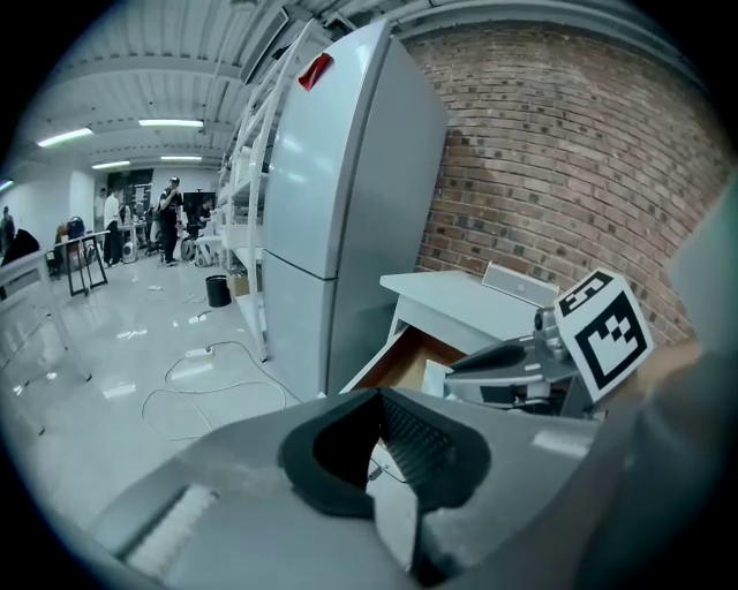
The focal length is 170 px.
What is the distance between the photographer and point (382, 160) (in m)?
0.42

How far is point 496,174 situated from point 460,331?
2.479 ft

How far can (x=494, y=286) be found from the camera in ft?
1.66

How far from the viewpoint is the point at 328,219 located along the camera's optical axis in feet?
1.25

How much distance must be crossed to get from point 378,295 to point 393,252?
0.18m

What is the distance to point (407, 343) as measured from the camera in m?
0.47

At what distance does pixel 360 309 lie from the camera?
0.62m

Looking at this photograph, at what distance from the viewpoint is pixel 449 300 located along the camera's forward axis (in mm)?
309

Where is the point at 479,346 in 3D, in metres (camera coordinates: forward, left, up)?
(0.280, -0.189, -0.086)

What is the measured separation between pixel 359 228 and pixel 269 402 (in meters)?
0.88

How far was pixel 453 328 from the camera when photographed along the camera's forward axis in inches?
12.14

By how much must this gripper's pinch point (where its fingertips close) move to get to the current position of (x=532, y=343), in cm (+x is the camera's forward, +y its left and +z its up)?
(3.0, -15.5, 0.6)

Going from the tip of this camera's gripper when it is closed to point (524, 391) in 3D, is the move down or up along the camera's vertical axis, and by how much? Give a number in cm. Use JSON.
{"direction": "down", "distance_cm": 2.6}

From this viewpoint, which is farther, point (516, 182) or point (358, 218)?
point (516, 182)

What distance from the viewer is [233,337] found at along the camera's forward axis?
1.02m

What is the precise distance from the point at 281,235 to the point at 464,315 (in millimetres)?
592

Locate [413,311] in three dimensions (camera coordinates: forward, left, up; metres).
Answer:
(0.365, -0.084, -0.028)

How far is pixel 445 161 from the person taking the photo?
0.69m

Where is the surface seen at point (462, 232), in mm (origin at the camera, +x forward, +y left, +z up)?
(724, -409, 307)

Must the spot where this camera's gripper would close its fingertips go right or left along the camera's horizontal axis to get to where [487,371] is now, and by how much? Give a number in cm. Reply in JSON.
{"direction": "right", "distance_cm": 9.8}

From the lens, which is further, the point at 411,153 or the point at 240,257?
the point at 240,257

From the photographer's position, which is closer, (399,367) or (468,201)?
(399,367)

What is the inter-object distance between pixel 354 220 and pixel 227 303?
163.1cm

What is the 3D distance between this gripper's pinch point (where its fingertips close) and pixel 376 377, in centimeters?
32.1

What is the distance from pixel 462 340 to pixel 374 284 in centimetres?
39.0

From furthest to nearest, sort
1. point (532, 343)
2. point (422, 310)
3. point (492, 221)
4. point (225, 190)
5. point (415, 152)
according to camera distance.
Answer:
point (225, 190), point (492, 221), point (415, 152), point (422, 310), point (532, 343)

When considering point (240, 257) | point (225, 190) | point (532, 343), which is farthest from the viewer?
point (225, 190)
